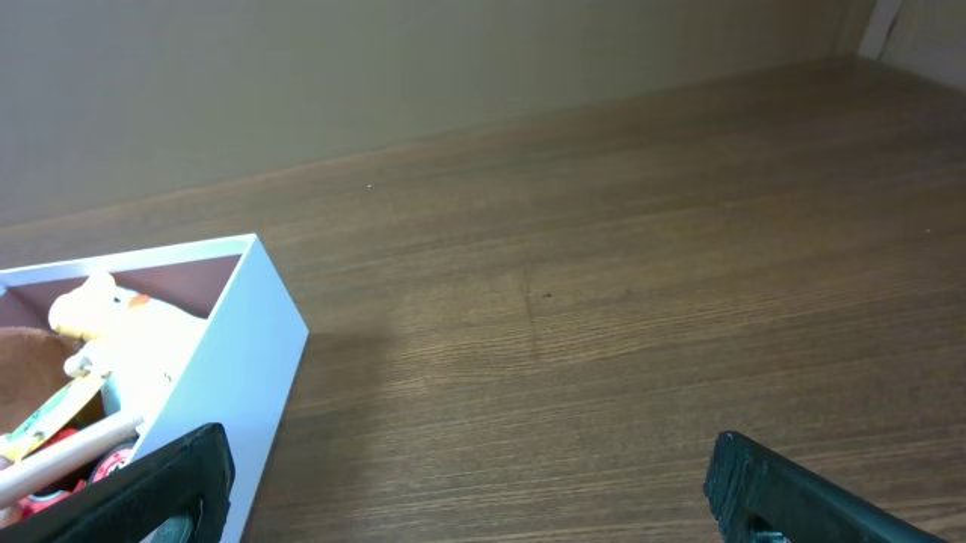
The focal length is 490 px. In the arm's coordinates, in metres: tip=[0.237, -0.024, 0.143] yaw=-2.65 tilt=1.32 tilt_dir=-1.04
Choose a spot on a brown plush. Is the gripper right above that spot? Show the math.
Brown plush: pixel (35, 349)
Where the gripper would land: below the image
Offset right in the image ≈ -0.276 m
Offset up in the image ≈ 0.135 m
Image right, in the arm's axes = (cos(yaw), sin(yaw)) = (cos(-2.65), sin(-2.65)) = (-0.882, -0.472)
Image up, in the arm's axes = (-sin(yaw), cos(yaw)) = (0.472, -0.882)
Move = offset right * image right + offset up * image up = -0.276 * (-0.882, -0.472) + 0.135 * (0.472, -0.882) = (0.307, 0.011) m
Goal = tip + move = (0.237, -0.024) + (0.307, 0.011) = (0.544, -0.013) m
Length of the move = sqrt(0.307^2 + 0.011^2) = 0.307 m
Lined up (within 0.02 m)? 0.307 >= 0.02, so no
